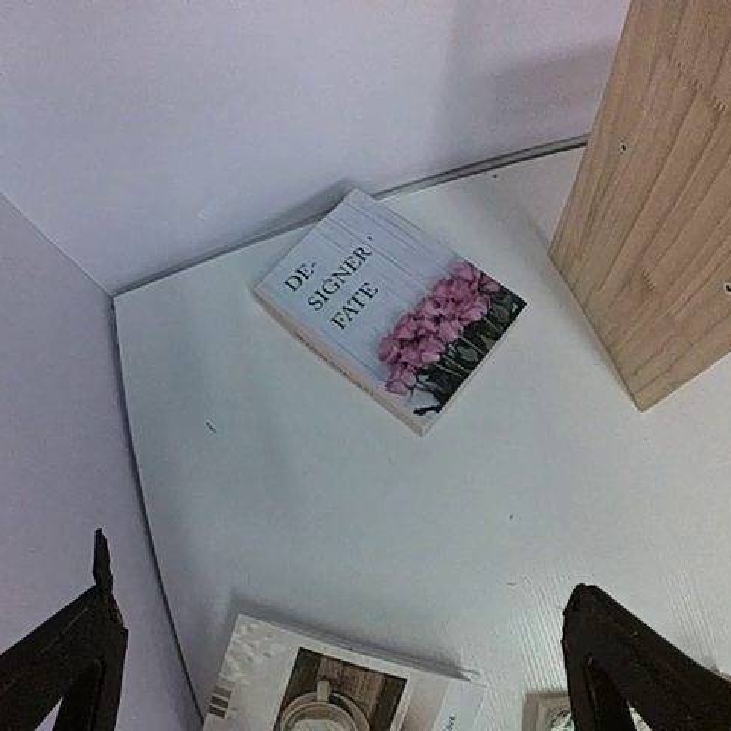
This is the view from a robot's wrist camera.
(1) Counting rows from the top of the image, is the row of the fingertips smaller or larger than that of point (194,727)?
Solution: smaller
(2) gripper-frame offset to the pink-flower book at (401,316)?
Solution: right: 4.8 cm, down: 8.3 cm, forward: 39.0 cm
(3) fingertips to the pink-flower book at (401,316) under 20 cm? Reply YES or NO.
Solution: NO
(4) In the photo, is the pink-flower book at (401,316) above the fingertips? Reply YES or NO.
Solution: YES
